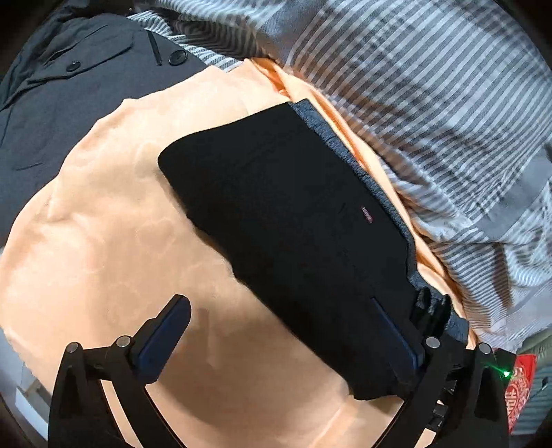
nearer of the surface at (160, 186) and the orange sheet @ (104, 241)	orange sheet @ (104, 241)
nearer of the grey-and-white striped duvet @ (414, 86) and the surface at (136, 234)	surface at (136, 234)
nearer of the surface at (160, 208) and the surface at (315, 66)	surface at (160, 208)
the grey-and-white striped duvet @ (414, 86) / the orange sheet @ (104, 241) distance (millimetres)	337
the surface at (265, 171) distance from lens (millimetres)	165
